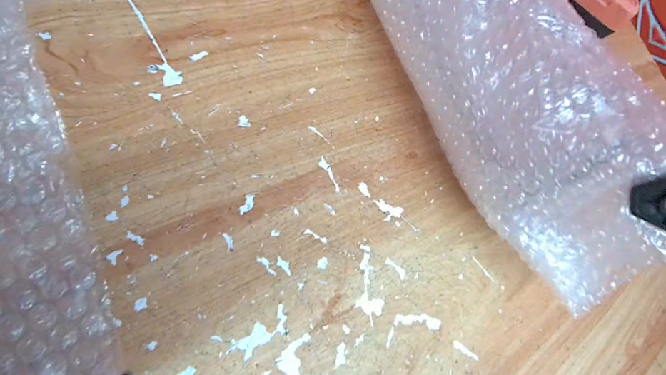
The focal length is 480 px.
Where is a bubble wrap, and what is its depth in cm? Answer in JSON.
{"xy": [555, 128], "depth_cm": 26.4}
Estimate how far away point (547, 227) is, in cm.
27.0
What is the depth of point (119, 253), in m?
0.21
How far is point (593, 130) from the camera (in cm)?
26.0
